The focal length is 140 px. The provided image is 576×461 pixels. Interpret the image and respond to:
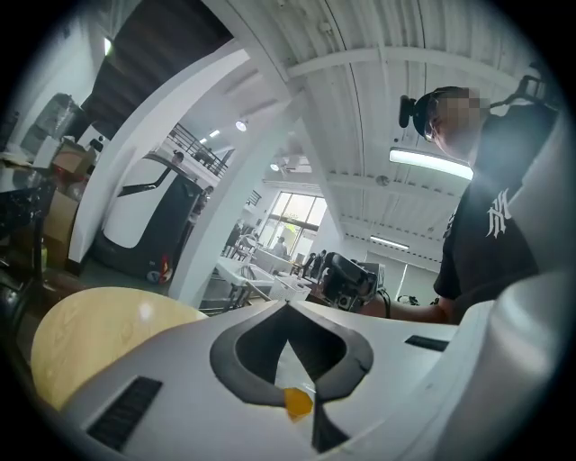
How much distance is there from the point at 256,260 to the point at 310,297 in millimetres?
1278

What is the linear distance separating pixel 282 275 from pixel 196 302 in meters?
1.468

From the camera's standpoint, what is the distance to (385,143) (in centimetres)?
136.5

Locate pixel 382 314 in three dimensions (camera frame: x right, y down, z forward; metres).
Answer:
(0.224, 0.197, 0.259)

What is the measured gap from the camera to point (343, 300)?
279mm

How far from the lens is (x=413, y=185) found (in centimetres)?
167.8

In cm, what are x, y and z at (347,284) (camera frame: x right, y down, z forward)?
(13.1, 11.7, 27.9)

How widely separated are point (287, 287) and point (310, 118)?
1.949 metres

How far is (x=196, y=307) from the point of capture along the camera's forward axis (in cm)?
88.6

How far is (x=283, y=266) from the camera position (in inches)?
100.02

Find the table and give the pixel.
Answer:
(100, 342)

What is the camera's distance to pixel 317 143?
1777mm

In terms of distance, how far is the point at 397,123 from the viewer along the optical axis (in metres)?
1.046

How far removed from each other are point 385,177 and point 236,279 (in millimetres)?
2040

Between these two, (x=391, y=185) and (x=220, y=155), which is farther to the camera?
(x=220, y=155)

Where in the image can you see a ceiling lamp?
(429, 165)

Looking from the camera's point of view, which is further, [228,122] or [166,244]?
[228,122]

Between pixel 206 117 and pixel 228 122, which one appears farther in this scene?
pixel 228 122

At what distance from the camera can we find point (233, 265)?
49.93 inches
